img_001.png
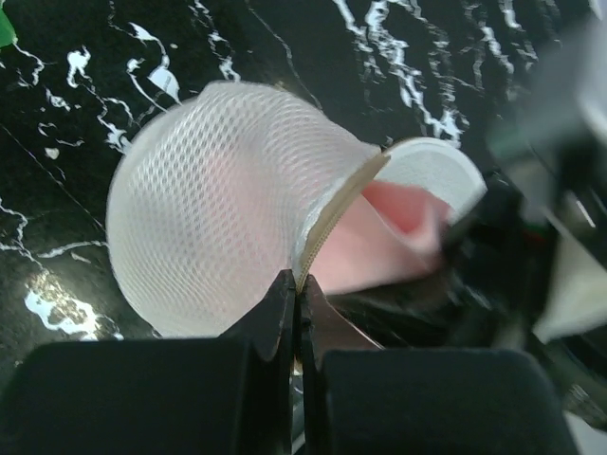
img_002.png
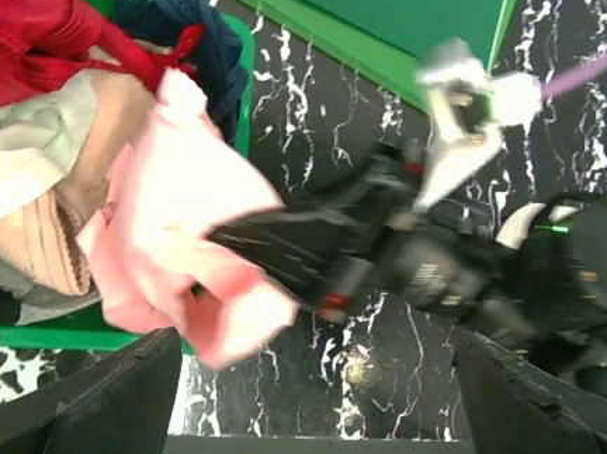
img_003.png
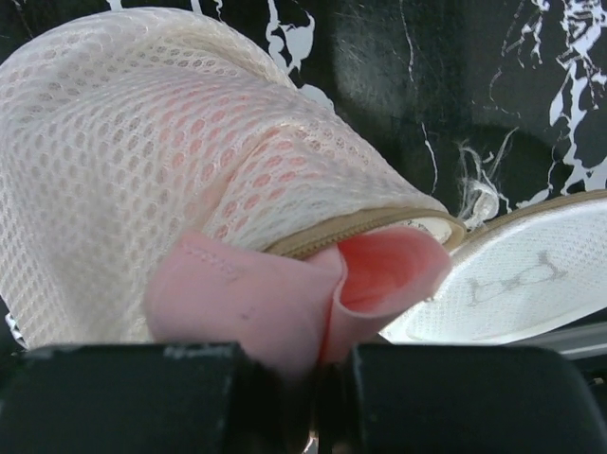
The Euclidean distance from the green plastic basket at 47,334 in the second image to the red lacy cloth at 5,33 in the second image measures 16.3 cm.
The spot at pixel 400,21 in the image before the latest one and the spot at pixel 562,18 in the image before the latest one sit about 27.2 cm from each other.
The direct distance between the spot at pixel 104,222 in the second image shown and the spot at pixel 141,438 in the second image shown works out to 22.4 cm.
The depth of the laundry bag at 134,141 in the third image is 10.4 cm.
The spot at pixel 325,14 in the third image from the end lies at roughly 27.2 cm from the camera.
